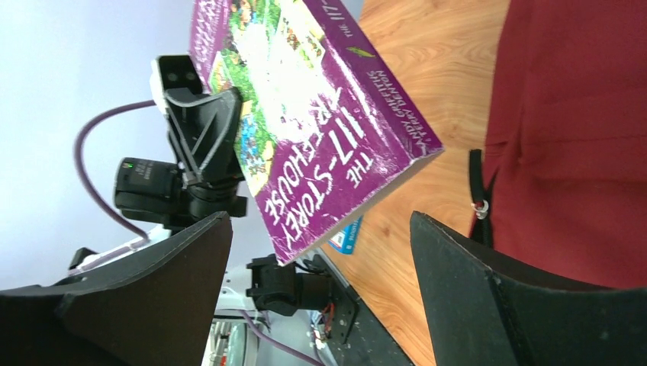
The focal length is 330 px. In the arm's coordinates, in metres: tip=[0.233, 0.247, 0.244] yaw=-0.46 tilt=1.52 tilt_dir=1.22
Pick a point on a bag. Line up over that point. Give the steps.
Bag: pixel (580, 114)
Spot straight below the gripper: (605, 282)
Error right in the image ≈ 0.060 m, after correcting for the viewing angle (in raw pixels, the point is left of the landing spot)
Error up in the image ≈ 0.082 m
Image right, in the arm's axes = (cos(yaw), sin(yaw)) = (cos(-0.46), sin(-0.46)) = (0.896, -0.444)
Image up, in the arm's axes = (-sin(yaw), cos(yaw)) = (0.444, 0.896)
Move = error right × image right + error up × image up = 0.060 × (0.896, -0.444) + 0.082 × (0.444, 0.896) = (0.090, 0.047) m
Target = tip + move = (0.233, 0.247) + (0.090, 0.047) = (0.323, 0.294) m
Distance to move = √(0.090² + 0.047²) = 0.102 m
Already lined up (within 0.02 m)? 0.102 ≥ 0.02, so no
